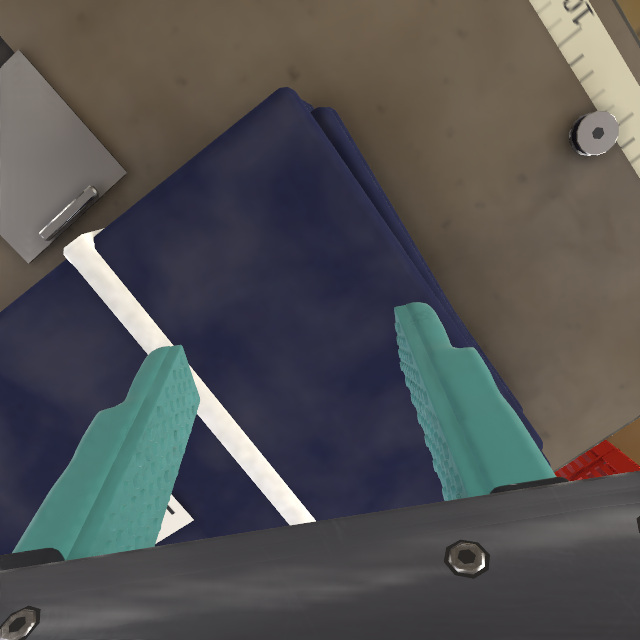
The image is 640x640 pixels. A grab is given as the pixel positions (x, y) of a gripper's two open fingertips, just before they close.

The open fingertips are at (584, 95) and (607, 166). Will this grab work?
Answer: Yes

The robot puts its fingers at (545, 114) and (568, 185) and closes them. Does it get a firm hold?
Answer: No

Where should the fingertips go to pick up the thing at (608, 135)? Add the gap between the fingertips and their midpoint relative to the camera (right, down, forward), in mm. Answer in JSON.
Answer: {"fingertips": [[589, 178], [590, 88]], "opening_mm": 43, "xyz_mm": [137, -94, 264]}

